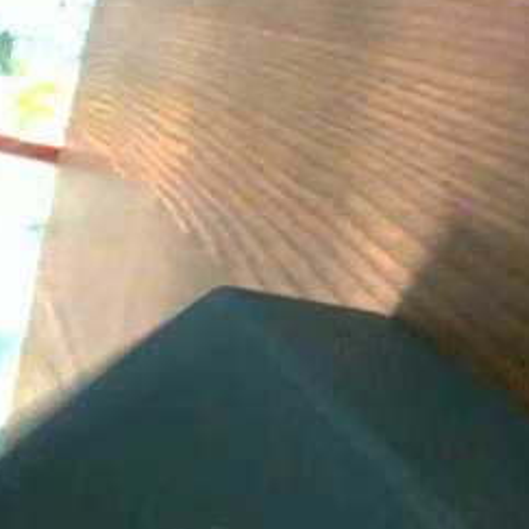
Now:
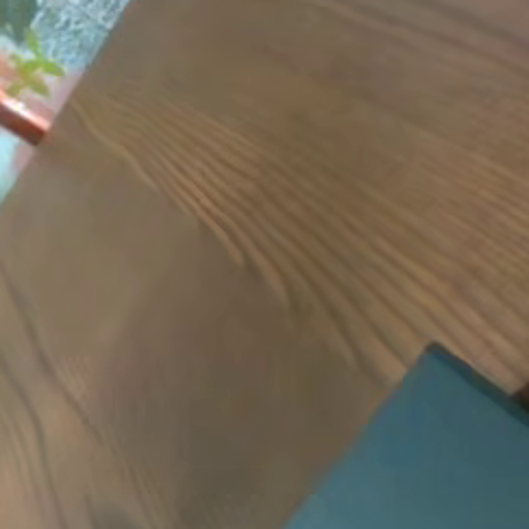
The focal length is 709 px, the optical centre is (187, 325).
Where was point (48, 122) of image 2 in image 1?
[60, 139]
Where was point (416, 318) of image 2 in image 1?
[310, 248]
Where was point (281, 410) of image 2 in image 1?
hidden
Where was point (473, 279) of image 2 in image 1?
[347, 188]
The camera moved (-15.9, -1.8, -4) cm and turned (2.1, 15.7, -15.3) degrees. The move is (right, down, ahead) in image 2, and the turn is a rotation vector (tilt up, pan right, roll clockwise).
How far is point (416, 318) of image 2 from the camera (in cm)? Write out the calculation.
Same point in image 1: (310, 248)
Lens distortion: small
Without the rotation = (310, 248) rotated by (-2.1, -15.7, 15.3) degrees = (129, 284)
Disparity in x = 129 - 416 = -287 px
Pixels from centre = 129 - 187 = -58 px
Depth = (focal length * move right - pixels from centre * move ahead) / disparity = (709 * (-15.9) - (-58) * (-4)) / (-287) = (-11273.1 - 232) / (-287) = -11505.1 / (-287) = 40.1 cm
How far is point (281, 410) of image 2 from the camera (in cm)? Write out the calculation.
Same point in image 1: hidden, so can't triangulate
Depth by eye: about 44.8 cm
